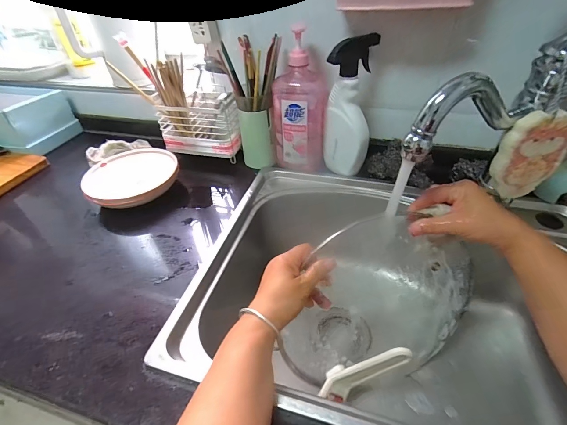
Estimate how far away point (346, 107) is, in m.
0.522
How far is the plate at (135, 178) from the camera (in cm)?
61.1
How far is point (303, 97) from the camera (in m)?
0.544
